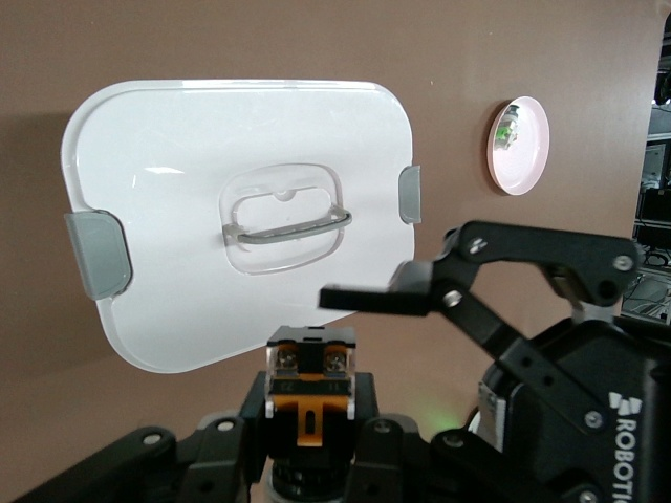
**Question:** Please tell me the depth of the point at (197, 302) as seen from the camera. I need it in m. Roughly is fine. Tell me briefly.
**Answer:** I'd say 0.34 m.

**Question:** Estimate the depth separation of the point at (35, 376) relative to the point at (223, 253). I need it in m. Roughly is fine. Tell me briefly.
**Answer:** About 0.07 m.

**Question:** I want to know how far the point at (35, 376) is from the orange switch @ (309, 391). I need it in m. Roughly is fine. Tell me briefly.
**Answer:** ~0.43 m

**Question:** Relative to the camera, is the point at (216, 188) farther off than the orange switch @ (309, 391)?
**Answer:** yes

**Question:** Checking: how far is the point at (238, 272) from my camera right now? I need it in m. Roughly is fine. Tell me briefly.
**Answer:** Close to 0.35 m.

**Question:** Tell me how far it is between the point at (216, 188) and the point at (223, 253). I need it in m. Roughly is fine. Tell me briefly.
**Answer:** Around 0.05 m, point to point.

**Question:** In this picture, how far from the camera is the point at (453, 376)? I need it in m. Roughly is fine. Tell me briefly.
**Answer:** That's 0.82 m.

